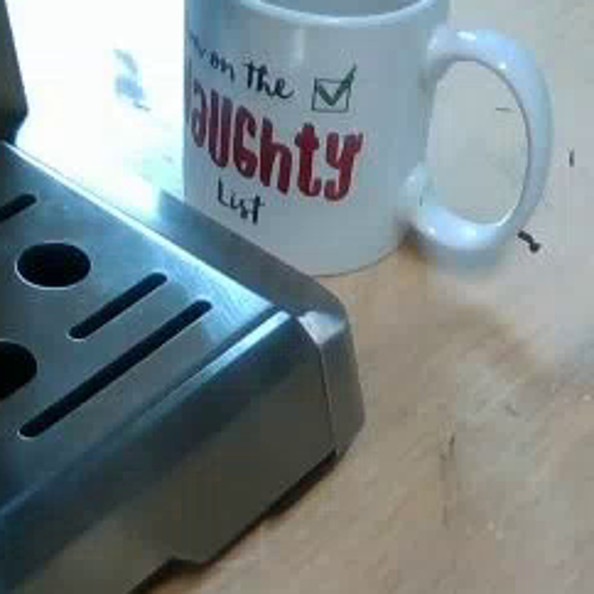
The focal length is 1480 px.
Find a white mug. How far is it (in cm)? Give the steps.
Pixel: (320, 38)
Opposite edges: (185, 83), (543, 83)
Size in the image = 543 - 185 = 358 px
Physical size: about 11.0 cm
Distance from the camera = focal length * physical size / size in the image = 1480 * 11.0 / 358 = 45.5 cm
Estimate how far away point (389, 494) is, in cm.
43.0
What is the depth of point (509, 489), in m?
0.438
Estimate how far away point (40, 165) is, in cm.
42.1
